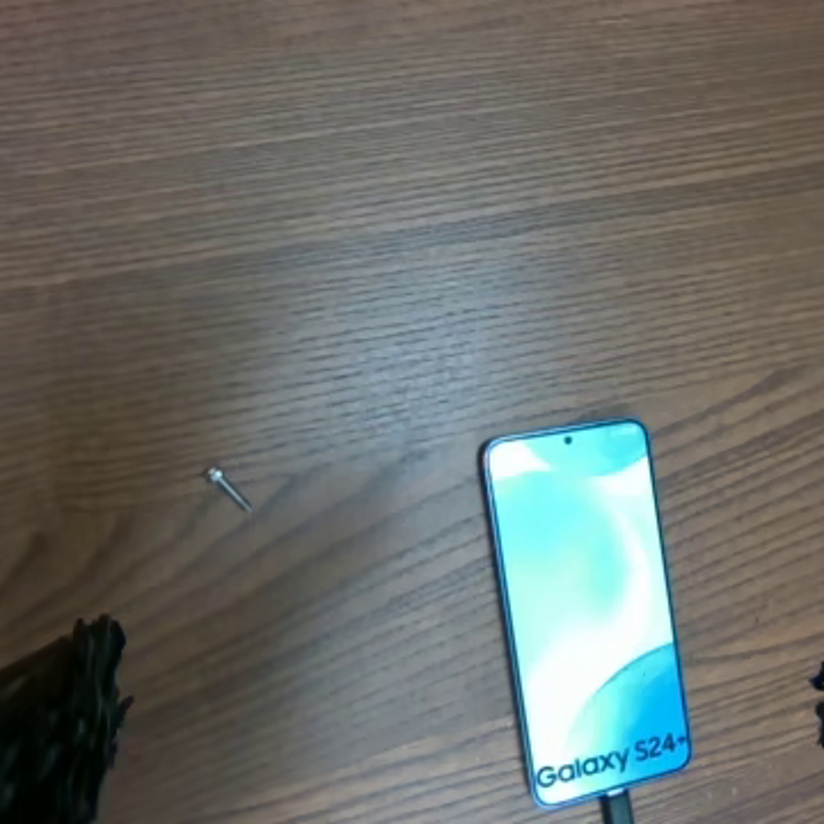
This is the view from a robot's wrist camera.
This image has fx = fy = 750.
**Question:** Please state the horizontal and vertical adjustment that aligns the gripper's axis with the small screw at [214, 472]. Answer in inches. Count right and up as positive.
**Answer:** -4, -3

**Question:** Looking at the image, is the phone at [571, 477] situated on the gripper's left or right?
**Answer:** right

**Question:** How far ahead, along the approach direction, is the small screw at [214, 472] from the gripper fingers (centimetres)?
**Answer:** 18

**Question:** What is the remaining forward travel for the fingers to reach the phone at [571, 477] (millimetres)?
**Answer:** 201

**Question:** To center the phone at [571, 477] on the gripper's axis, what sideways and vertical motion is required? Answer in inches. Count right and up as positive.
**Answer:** 2, -4

